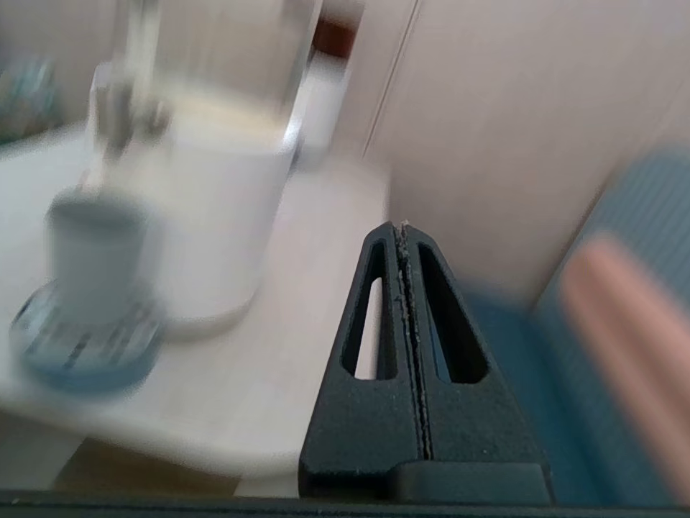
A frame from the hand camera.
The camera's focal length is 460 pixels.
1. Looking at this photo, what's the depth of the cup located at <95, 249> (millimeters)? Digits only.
383
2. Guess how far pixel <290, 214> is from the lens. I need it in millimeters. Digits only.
842
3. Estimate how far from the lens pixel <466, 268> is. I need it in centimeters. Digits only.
162.6
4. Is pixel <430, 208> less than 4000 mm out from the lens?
Yes.
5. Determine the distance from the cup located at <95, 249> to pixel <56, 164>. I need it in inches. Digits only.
19.2
